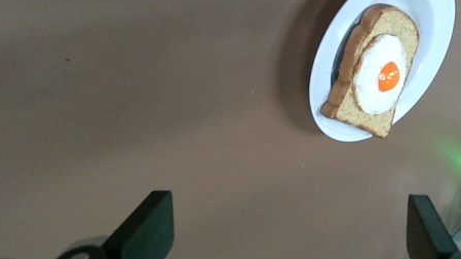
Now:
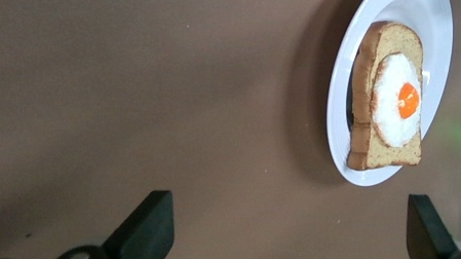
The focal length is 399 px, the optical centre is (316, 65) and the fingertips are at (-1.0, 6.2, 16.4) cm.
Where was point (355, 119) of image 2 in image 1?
[339, 77]
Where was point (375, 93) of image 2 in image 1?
[361, 59]
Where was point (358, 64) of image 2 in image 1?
[356, 32]
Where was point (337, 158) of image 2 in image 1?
[313, 102]
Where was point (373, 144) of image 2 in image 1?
[347, 101]
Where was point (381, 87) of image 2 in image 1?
[368, 56]
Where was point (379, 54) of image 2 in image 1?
[375, 30]
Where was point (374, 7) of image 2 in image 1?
out of view
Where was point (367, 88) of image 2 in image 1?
[356, 53]
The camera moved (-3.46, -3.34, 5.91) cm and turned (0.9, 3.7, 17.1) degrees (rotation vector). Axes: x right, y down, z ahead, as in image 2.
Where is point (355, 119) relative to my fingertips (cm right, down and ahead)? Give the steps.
Match in image 1: (339, 77)
Lens distortion: small
Without the rotation = (339, 77) rotated by (-0.9, -3.7, -17.1) degrees = (317, 80)
Disparity in y = 80 − 119 = -39 px
Pixels from centre = 80 − 65 = 15 px
Depth = (focal length × move down − pixels from centre × move ahead) ÷ disparity = (399 × (-3.34) − 15 × 5.91) ÷ (-39) = (-1332.66 − 88.65) ÷ (-39) = -1421.31 ÷ (-39) = 36.4 cm
Right of the camera = (x − centre x) × depth ÷ focal length = (355 − 316) × 36.4 ÷ 399 = 3.6 cm
Down from the camera = (y − centre y) × depth ÷ focal length = (119 − 65) × 36.4 ÷ 399 = 4.9 cm
Offset = (right, down, depth) − fingertips = (3.6, 4.9, 36.4) − (-1.0, 6.2, 16.4) = (4.6, -1.3, 20.0) cm
Between the fingers? no
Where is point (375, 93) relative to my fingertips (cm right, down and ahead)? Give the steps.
Match in image 1: (361, 59)
Lens distortion: small
Without the rotation = (361, 59) rotated by (-0.9, -3.7, -17.1) degrees = (333, 56)
Disparity in x = 333 − 375 = -42 px
Pixels from centre = 333 − 316 = 17 px
Depth = (focal length × move right − pixels from centre × move ahead) ÷ disparity = (399 × (-3.46) − 17 × 5.91) ÷ (-42) = (-1380.54 − 100.47) ÷ (-42) = -1481.01 ÷ (-42) = 35.3 cm
Right of the camera = (x − centre x) × depth ÷ focal length = (375 − 316) × 35.3 ÷ 399 = 5.2 cm
Down from the camera = (y − centre y) × depth ÷ focal length = (93 − 65) × 35.3 ÷ 399 = 2.5 cm
Offset = (right, down, depth) − fingertips = (5.2, 2.5, 35.3) − (-1.0, 6.2, 16.4) = (6.2, -3.7, 18.9) cm
Between the fingers? no
